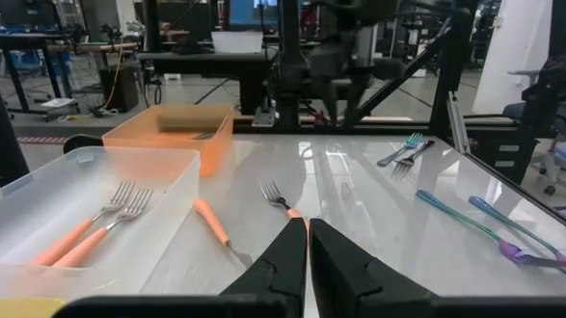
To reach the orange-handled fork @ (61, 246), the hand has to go left.
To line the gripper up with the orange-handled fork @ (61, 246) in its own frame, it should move 0.25 meters to the left and 0.13 meters down.
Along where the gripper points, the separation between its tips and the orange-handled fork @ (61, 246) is 0.19 meters.
